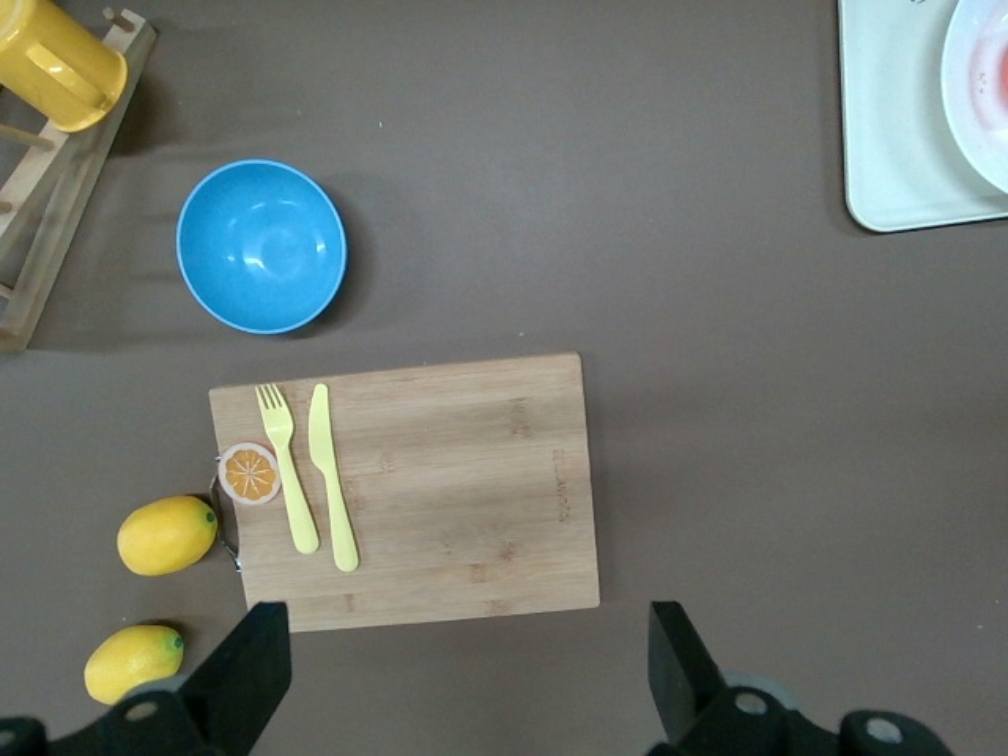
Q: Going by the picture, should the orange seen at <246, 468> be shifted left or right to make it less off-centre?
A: Right
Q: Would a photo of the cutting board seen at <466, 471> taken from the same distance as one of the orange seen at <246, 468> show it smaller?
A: No
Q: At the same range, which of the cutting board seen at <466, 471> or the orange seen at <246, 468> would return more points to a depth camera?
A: The cutting board
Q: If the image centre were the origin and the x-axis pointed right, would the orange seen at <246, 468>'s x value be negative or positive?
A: Negative
